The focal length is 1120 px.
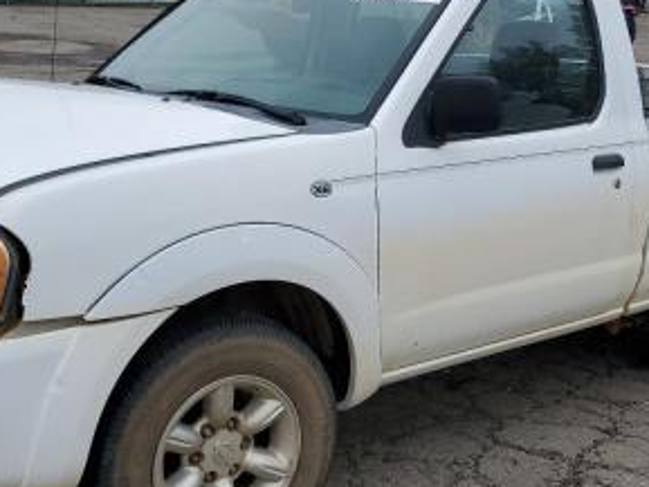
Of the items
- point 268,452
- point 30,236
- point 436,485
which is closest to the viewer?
point 30,236

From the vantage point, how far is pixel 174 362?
9.60 ft

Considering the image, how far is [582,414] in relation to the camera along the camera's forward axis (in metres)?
4.71

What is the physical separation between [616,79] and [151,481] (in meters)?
2.42

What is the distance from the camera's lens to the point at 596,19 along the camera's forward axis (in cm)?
432

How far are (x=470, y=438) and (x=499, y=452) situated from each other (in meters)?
0.15

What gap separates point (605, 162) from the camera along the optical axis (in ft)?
13.6

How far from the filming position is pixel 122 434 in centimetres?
288

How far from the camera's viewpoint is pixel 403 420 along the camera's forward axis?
452cm

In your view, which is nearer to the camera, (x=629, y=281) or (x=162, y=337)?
(x=162, y=337)

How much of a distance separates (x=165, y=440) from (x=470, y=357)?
1303mm

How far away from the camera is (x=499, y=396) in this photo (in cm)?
485

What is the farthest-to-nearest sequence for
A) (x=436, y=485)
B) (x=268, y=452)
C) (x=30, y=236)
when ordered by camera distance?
(x=436, y=485) → (x=268, y=452) → (x=30, y=236)

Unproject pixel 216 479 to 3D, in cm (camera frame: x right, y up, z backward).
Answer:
(-31, -67, -316)

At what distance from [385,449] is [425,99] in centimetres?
141

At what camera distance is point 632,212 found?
14.1ft

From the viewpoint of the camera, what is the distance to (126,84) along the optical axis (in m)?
4.10

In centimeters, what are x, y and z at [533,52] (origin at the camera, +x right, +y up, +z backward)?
(76, 69, -411)

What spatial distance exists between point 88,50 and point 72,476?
758 inches

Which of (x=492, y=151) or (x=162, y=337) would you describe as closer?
(x=162, y=337)

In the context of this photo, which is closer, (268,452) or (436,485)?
(268,452)

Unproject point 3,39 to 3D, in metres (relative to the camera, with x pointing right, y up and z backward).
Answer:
(-6.54, 4.16, -22.60)

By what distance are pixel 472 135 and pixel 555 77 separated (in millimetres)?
648
